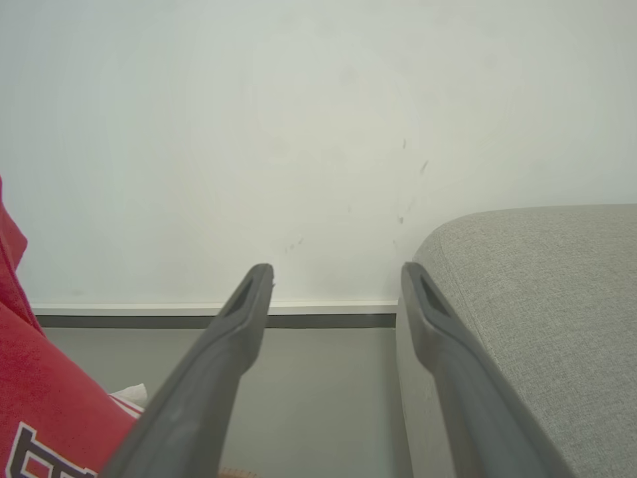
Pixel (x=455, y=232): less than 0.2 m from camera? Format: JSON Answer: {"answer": false}
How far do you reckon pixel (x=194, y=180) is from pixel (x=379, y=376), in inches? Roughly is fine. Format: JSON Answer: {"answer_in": 18}
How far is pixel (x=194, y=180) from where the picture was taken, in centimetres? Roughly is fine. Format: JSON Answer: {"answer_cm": 55}
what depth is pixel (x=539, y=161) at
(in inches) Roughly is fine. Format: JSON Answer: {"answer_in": 18}
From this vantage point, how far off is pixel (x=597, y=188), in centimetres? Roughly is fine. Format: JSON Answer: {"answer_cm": 47}
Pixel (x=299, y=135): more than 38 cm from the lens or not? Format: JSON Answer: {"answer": true}
